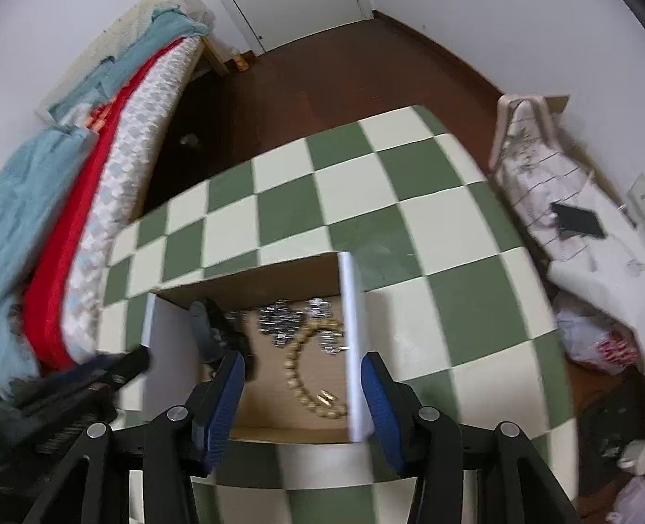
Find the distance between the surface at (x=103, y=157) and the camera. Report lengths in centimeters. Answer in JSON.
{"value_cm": 57.0}
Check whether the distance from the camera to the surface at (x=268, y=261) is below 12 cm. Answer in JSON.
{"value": false}
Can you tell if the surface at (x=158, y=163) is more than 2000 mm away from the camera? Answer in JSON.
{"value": false}
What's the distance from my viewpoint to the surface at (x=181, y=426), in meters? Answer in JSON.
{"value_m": 0.061}
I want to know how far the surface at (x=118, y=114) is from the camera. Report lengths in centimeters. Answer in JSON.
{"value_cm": 70.8}
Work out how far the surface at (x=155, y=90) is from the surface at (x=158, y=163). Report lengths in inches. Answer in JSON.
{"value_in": 26.8}
